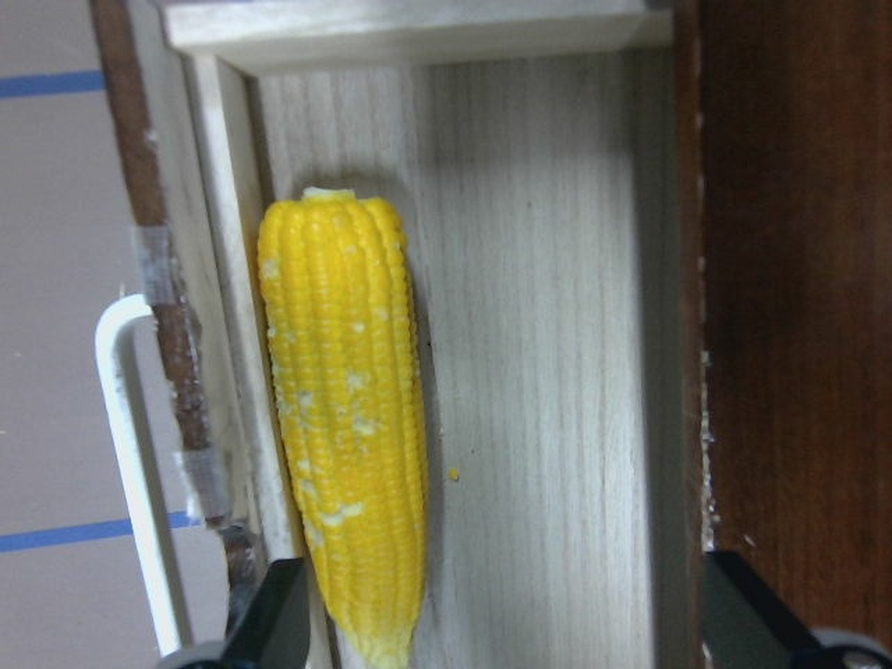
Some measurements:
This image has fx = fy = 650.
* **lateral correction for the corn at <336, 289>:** left
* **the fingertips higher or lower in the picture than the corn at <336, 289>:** lower
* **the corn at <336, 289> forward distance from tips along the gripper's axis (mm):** 53
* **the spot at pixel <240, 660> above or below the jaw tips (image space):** below
